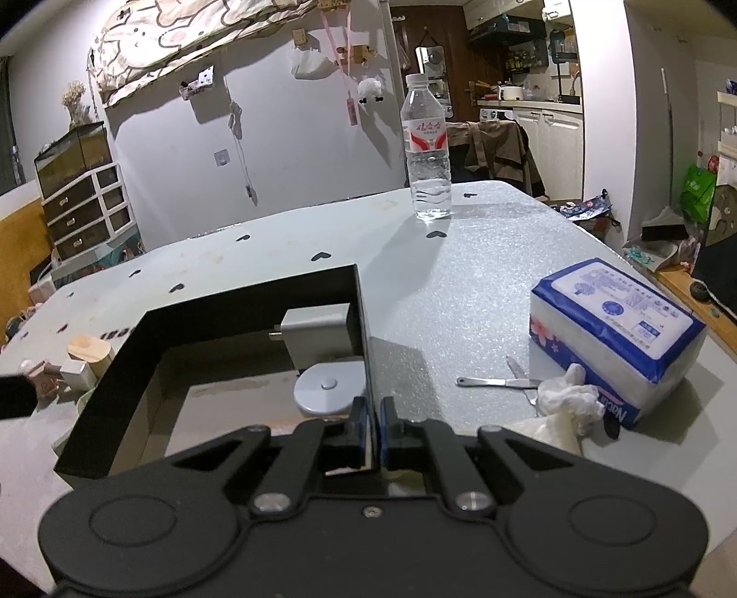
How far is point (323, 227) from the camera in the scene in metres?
0.549

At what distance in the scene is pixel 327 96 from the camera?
994 mm

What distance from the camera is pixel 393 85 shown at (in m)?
0.987

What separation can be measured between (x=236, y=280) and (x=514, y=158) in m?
1.049

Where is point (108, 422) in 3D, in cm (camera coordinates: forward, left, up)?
(18.0, 19.0, -7.4)

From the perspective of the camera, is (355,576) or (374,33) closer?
(355,576)

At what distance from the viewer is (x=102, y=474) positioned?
0.516 feet

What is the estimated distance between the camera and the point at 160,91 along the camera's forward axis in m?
0.868

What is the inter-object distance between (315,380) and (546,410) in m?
0.153

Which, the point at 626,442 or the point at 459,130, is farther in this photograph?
the point at 459,130

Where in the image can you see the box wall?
(364,322)

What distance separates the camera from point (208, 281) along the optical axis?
45.5 centimetres

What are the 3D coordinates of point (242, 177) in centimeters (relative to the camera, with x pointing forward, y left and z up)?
(112.8, 49.5, 52.6)

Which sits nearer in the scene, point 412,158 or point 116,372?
point 116,372

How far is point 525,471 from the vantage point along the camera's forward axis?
0.202 ft

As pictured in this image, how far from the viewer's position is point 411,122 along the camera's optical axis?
426 mm

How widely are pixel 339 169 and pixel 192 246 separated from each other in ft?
2.328

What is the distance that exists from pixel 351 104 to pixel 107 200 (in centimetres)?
98.0
